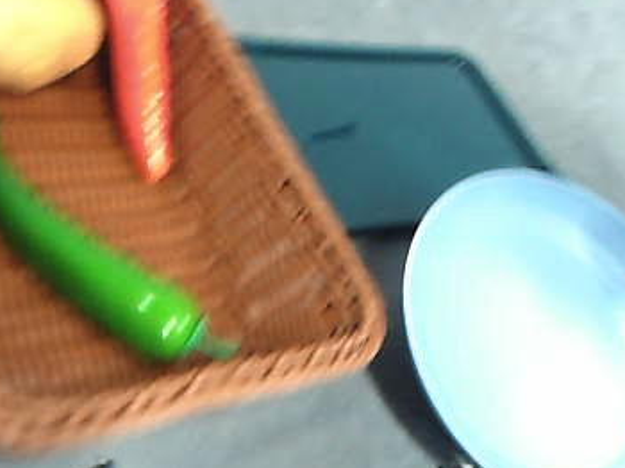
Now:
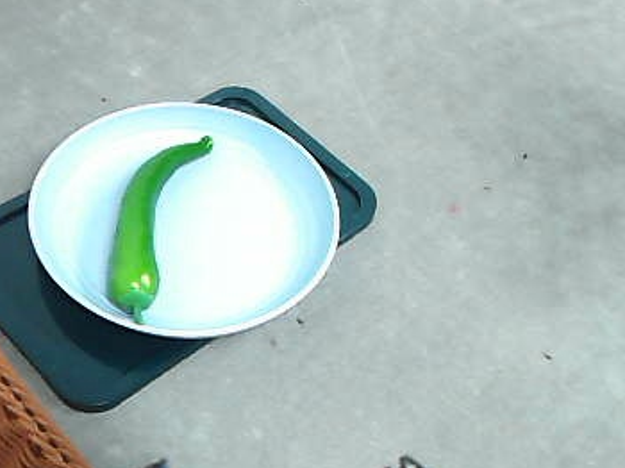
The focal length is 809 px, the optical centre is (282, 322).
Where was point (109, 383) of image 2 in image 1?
hidden
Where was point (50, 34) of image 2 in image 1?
out of view
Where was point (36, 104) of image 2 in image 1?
out of view
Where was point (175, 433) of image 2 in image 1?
hidden
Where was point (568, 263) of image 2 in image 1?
out of view
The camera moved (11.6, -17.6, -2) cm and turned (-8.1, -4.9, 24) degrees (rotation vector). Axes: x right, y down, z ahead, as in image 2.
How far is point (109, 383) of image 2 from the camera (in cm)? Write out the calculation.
Match in image 1: hidden, so can't triangulate
Depth ≈ 47.6 cm
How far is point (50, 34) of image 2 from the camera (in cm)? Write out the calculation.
Match in image 1: out of view, so can't triangulate
Depth ≈ 64.5 cm
